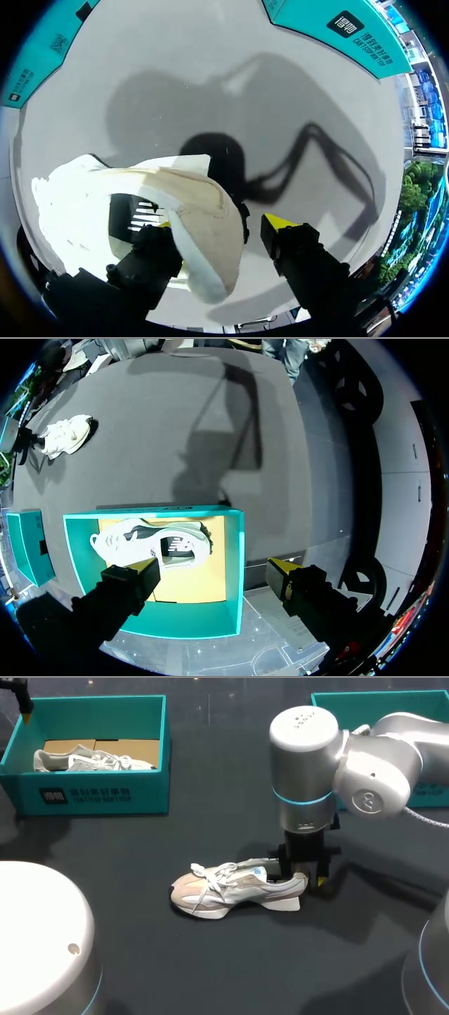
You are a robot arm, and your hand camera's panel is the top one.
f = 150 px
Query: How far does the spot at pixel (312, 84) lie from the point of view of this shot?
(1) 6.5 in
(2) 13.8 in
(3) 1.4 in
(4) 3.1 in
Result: 1
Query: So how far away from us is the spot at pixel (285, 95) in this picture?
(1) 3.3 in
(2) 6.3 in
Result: 2
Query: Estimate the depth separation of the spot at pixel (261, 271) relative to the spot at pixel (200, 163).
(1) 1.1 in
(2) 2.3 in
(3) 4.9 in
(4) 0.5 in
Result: 1
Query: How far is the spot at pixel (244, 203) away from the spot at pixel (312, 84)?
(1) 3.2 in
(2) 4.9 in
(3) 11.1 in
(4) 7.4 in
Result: 4
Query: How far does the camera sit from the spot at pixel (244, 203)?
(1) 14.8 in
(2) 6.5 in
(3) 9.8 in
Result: 2
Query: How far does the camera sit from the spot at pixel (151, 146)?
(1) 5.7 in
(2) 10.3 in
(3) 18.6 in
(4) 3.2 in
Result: 1
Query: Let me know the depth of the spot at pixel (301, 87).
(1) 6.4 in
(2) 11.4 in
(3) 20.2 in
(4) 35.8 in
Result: 1
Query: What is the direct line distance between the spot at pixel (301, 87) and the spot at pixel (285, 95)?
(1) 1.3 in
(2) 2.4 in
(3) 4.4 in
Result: 1
